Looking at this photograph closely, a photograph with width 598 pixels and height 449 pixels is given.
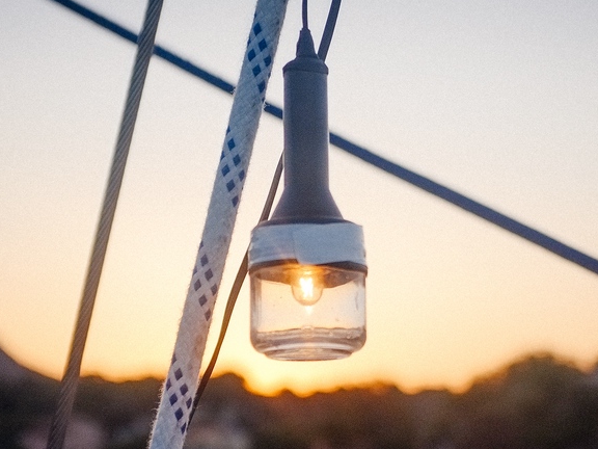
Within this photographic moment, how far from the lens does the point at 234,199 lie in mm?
1388

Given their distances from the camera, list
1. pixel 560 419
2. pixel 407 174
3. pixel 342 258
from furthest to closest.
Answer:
pixel 560 419 → pixel 407 174 → pixel 342 258

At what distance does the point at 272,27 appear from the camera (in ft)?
4.62

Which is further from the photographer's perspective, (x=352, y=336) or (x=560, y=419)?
(x=560, y=419)

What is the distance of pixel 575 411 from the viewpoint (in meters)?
75.9

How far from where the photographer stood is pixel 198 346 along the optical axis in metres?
1.39

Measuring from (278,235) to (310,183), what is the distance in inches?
3.9

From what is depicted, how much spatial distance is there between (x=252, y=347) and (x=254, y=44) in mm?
426

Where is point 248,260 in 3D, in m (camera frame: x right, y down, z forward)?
(-0.07, 0.05, 1.37)

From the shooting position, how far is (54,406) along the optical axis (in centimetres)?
134

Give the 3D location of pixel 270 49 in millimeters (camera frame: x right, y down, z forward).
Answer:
(-39, -241, 1411)

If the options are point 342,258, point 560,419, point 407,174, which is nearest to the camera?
point 342,258

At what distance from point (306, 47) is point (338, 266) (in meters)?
0.32

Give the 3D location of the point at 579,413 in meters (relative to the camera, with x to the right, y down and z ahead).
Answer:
(20.86, 13.99, 75.67)

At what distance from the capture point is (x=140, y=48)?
1.38 meters

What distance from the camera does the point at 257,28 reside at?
4.65ft

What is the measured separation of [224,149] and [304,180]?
119mm

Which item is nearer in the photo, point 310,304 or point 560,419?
point 310,304

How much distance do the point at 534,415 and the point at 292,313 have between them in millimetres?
81078

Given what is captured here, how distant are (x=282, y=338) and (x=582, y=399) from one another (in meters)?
78.9

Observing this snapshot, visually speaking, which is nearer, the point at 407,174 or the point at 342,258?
the point at 342,258

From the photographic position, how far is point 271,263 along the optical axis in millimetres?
1330

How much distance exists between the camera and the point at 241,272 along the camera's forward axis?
1554 mm
